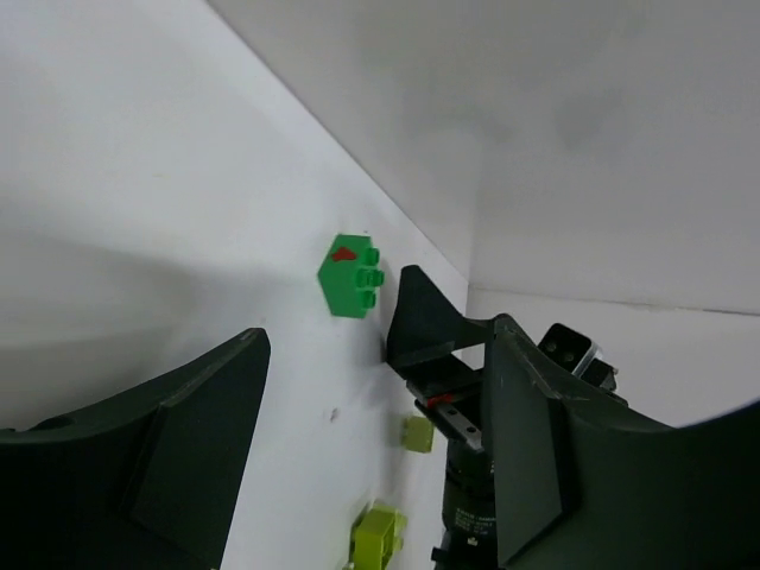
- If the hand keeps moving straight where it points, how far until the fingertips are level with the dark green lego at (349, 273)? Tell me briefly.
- I'd say 70 mm.
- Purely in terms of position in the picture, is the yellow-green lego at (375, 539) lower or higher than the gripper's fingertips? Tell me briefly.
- The yellow-green lego at (375, 539) is lower in the picture.
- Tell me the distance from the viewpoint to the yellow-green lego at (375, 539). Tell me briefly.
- Estimated at 310 mm.
